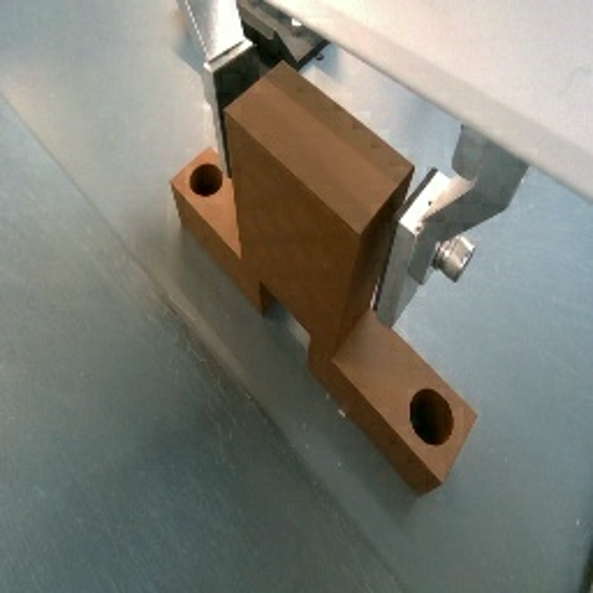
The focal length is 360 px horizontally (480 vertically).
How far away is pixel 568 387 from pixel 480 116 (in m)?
0.188

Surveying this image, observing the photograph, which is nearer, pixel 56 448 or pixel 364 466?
pixel 56 448

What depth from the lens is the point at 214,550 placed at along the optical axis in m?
0.118

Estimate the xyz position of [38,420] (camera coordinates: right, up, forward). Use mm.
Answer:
(-80, -30, 114)

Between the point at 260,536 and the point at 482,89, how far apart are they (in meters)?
0.124

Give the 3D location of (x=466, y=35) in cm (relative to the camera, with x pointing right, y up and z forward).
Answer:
(3.1, 3.4, 6.2)

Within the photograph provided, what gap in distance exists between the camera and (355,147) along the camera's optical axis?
0.119 metres

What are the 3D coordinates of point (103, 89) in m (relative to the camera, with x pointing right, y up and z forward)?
(-0.146, 0.121, 0.280)

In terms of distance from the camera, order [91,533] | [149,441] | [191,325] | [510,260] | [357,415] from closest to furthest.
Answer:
[91,533]
[149,441]
[357,415]
[191,325]
[510,260]

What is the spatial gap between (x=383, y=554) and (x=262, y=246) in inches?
4.64

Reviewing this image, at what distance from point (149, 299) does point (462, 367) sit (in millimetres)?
172

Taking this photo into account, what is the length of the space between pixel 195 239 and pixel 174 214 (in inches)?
0.86

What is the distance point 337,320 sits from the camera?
141 mm

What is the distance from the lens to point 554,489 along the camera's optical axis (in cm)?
17.6

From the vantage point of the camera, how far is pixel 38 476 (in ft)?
0.337

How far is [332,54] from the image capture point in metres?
0.305

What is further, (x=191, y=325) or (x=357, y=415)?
(x=191, y=325)

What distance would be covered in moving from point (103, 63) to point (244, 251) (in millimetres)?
215

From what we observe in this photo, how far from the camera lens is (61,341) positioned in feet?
0.462

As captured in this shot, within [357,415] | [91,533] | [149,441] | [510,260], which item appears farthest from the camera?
[510,260]

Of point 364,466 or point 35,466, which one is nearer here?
point 35,466

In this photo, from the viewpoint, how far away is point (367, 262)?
0.129 metres

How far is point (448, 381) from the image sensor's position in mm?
196
